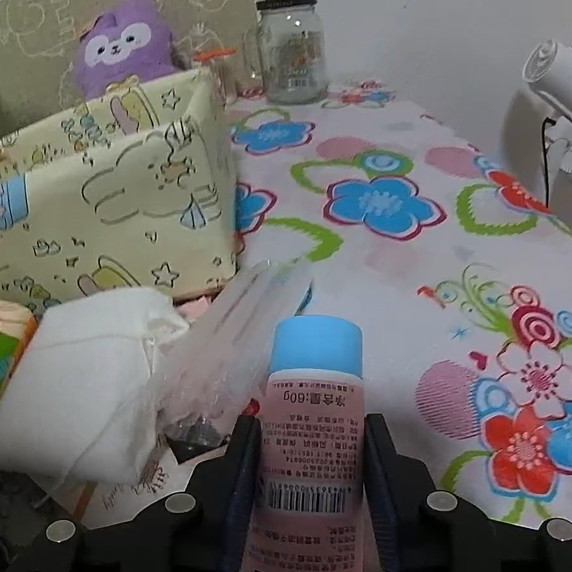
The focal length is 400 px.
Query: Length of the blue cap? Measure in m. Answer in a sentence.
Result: My estimate is 0.024 metres.
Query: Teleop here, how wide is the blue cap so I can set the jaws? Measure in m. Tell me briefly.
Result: About 0.015 metres.
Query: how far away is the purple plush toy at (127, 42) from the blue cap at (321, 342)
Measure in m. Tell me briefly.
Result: Approximately 0.495 metres.
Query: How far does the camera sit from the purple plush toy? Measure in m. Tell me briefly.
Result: Maybe 0.362 metres.
